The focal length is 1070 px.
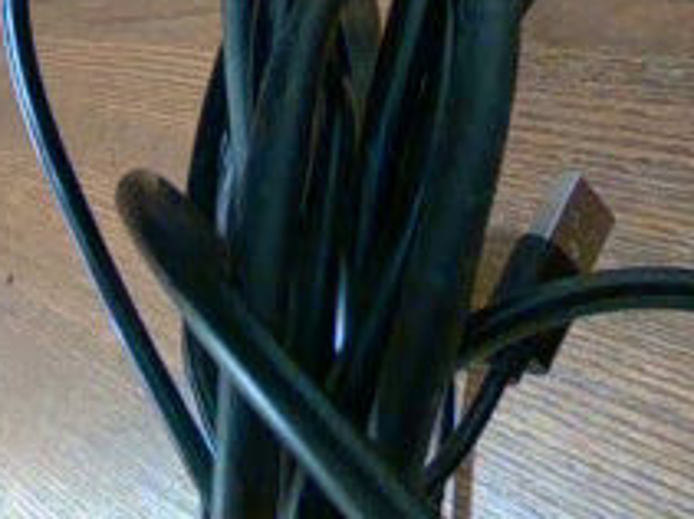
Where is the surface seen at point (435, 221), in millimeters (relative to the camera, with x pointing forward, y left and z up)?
(73, -6, 3)

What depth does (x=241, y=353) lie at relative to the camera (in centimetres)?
6.7

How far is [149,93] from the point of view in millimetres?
346

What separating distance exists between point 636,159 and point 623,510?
6.4 centimetres

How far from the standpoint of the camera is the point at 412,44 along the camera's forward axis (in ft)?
0.266

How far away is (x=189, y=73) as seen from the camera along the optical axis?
32.9 centimetres

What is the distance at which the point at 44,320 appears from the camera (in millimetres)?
375

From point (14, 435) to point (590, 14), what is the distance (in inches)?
10.11

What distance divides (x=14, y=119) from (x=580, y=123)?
0.280 metres

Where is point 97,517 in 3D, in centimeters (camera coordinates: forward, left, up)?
(32.4, 7.7, -7.9)

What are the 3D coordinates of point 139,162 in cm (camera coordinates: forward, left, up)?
(34.2, 6.7, 3.1)

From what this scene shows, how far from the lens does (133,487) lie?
311 mm

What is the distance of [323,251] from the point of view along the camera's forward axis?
0.076 metres

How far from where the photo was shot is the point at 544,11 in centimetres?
22.5

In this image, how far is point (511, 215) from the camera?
0.222 metres
